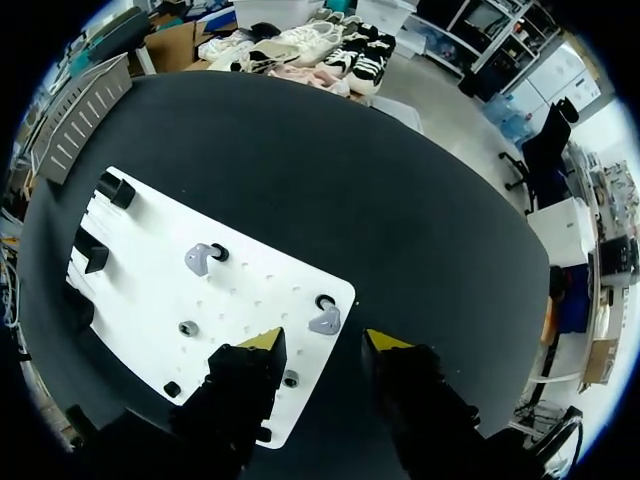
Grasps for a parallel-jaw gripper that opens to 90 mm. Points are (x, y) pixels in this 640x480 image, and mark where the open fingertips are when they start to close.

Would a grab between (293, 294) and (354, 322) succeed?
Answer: Yes

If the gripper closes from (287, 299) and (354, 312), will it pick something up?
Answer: Yes

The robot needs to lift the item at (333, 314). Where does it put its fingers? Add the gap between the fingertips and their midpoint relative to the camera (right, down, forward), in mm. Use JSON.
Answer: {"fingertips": [[278, 322], [356, 300]], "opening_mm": 54, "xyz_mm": [-4, 40, 134]}

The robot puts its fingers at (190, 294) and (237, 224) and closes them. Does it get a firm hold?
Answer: Yes

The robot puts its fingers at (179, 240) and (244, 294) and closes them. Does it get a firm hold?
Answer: Yes

